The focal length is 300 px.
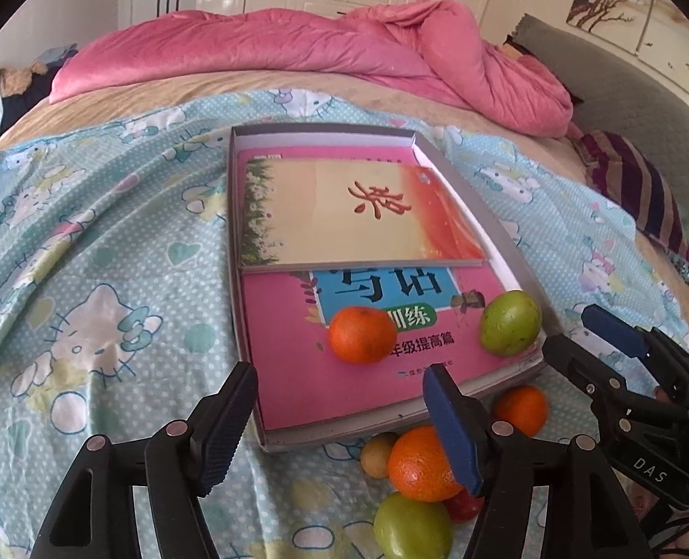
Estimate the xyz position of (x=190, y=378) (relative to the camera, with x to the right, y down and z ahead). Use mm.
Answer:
(-86, 55, 147)

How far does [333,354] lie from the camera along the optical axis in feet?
0.592

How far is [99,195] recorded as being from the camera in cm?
19.9

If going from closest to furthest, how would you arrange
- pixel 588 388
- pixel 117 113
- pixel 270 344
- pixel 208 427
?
pixel 208 427
pixel 588 388
pixel 270 344
pixel 117 113

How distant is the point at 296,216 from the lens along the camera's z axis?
23.4 cm

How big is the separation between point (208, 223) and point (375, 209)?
0.461ft

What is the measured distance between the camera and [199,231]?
0.218 meters

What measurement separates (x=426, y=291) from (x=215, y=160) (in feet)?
0.803

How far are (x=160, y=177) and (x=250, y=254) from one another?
140mm

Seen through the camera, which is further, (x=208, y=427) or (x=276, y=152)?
(x=276, y=152)

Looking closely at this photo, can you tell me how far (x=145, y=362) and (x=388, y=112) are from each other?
49.6 cm

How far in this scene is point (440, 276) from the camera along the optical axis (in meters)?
0.237

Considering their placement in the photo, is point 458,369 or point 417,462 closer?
point 417,462

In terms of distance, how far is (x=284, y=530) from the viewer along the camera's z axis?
0.110 m

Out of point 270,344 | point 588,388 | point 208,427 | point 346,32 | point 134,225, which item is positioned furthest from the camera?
point 346,32

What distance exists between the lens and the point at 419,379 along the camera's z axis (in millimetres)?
180

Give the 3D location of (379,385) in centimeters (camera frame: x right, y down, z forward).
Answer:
(2.1, 6.3, 17.3)

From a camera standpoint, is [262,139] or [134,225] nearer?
[134,225]

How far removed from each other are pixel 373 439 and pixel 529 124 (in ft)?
2.509

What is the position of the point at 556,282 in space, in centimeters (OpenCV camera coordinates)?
(22.8, 0.1, 26.7)

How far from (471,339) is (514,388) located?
5.0 centimetres

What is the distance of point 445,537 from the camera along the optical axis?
9.8cm

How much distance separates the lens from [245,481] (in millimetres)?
123
